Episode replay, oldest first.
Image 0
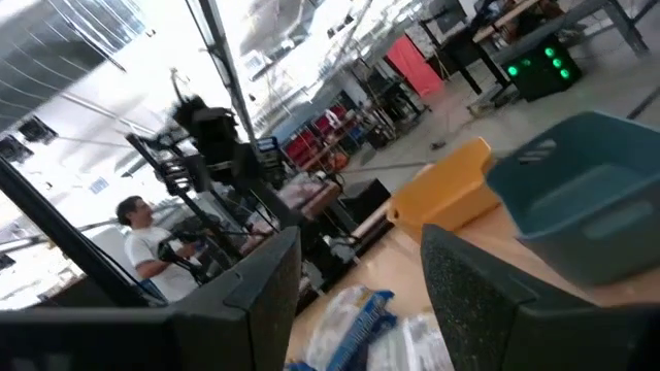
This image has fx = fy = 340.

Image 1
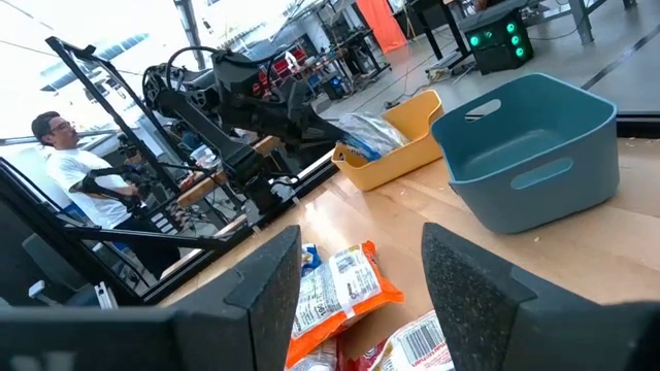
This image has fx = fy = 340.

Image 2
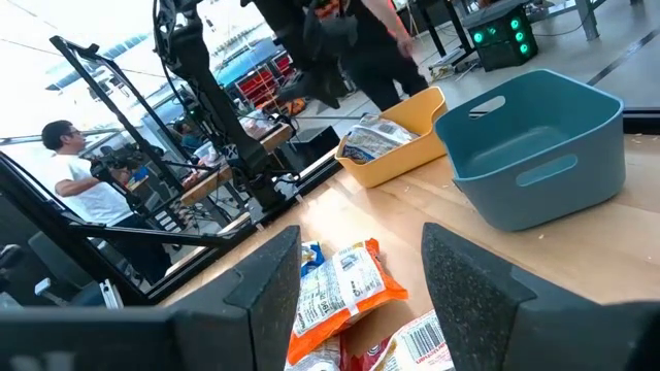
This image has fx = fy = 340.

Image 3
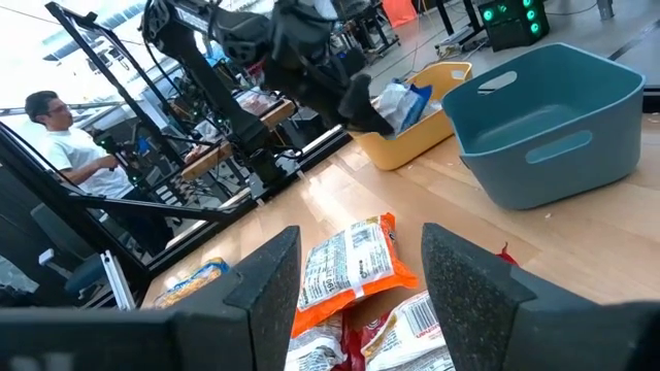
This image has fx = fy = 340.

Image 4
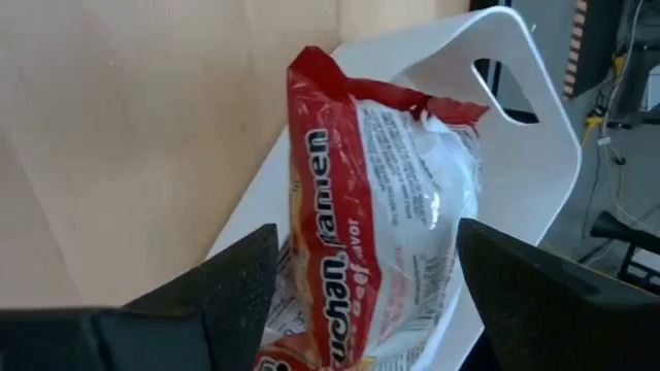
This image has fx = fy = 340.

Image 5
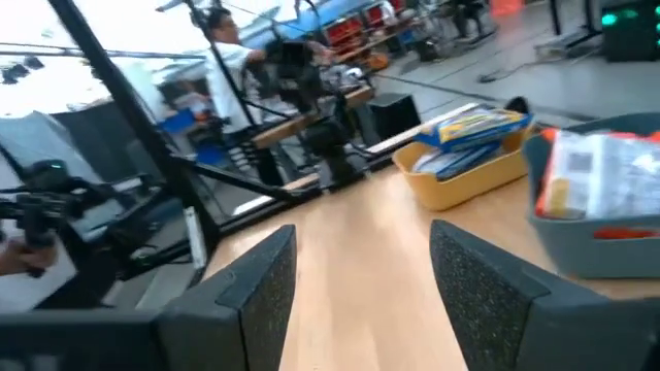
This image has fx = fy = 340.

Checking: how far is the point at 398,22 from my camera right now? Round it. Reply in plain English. Around 5.6 m.
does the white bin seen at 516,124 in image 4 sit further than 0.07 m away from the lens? Yes.
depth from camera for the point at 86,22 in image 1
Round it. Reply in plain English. The depth is 3.8 m.
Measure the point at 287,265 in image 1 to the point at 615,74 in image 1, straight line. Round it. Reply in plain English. They're about 2.8 m apart.
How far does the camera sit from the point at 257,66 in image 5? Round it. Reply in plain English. Close to 0.6 m.
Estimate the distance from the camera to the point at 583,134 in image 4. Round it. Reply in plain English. The camera is 2.2 m from the point at 583,134 in image 4.
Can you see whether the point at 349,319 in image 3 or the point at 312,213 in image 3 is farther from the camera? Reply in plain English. It would be the point at 312,213 in image 3.
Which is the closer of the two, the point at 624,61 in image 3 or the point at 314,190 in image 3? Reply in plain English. It's the point at 314,190 in image 3.
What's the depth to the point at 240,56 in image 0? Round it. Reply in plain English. I'd estimate 4.4 m.
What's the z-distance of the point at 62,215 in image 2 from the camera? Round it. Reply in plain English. Estimated at 0.6 m.
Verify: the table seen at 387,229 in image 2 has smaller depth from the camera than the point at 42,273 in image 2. Yes.
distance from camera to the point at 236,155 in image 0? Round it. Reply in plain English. That's 0.5 m.
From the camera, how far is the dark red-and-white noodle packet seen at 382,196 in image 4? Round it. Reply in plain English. 0.1 m.
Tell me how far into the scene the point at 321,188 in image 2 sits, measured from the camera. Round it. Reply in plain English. The camera is 0.8 m from the point at 321,188 in image 2.
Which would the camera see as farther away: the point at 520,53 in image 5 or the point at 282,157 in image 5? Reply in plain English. The point at 520,53 in image 5 is further away.
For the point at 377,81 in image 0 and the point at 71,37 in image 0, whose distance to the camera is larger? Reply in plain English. I think the point at 377,81 in image 0.
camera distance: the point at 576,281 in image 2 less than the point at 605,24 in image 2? Yes.
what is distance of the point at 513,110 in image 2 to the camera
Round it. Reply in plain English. That's 0.4 m.
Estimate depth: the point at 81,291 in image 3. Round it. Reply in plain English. I'd say 2.7 m.
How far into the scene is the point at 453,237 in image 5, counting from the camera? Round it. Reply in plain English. I'd say 0.1 m.
